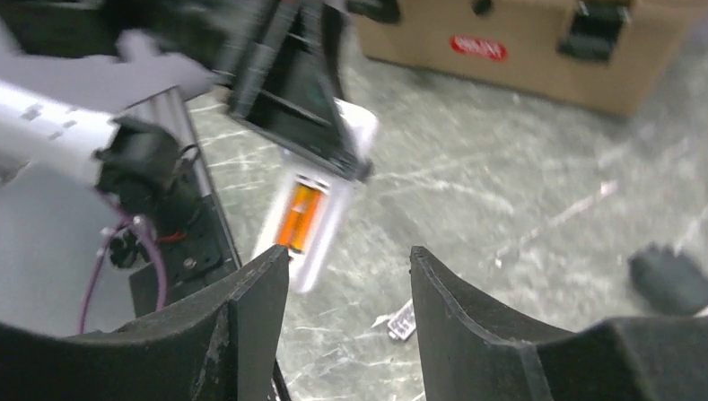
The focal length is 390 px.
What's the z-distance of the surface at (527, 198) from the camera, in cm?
Its depth is about 45.5 centimetres.
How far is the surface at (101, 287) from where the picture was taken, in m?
Approximately 0.486 metres.
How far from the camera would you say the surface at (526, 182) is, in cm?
46.8 centimetres, roughly.
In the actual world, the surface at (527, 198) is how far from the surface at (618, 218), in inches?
Estimated: 3.8 inches.
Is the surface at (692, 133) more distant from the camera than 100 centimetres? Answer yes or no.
No
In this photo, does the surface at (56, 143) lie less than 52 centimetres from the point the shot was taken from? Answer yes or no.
Yes
